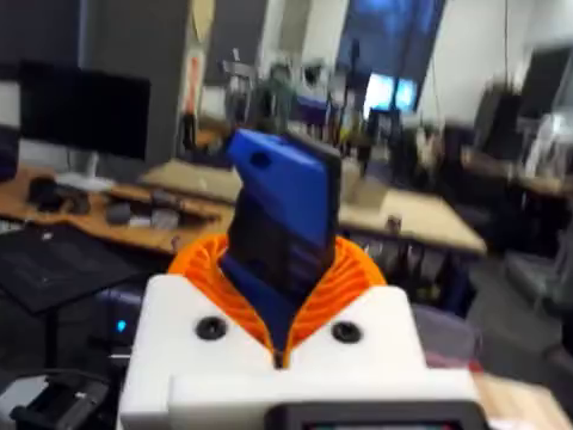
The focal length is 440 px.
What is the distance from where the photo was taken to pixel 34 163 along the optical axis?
8.084 ft

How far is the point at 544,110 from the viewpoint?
558.8 centimetres

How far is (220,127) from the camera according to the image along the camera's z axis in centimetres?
415.8

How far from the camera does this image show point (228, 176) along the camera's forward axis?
251.3 centimetres

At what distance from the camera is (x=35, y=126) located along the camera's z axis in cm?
182.8

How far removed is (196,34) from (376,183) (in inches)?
61.11

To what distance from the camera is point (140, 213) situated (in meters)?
1.654

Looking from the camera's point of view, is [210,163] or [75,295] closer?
[75,295]

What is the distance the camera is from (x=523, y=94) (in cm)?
582.3

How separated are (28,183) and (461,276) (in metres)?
2.058

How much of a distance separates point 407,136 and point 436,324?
5.507 m

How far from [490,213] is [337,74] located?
2.621 meters

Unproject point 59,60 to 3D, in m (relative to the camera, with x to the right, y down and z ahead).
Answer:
(-1.443, -0.982, 2.700)

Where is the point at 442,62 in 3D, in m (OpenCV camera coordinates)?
(2.136, -2.098, 6.068)

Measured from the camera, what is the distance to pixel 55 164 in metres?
2.576

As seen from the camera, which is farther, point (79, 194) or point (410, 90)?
point (410, 90)

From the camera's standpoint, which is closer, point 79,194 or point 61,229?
point 61,229

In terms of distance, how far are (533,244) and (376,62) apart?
125.35 inches

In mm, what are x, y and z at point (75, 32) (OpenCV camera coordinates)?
(-1390, -1203, 2810)

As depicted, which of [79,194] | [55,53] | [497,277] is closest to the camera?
[79,194]

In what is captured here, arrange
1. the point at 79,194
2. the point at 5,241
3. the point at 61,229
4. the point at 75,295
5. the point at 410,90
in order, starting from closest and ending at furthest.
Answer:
the point at 75,295
the point at 5,241
the point at 61,229
the point at 79,194
the point at 410,90

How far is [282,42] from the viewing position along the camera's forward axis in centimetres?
611.3

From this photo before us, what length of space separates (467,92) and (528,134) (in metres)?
1.047
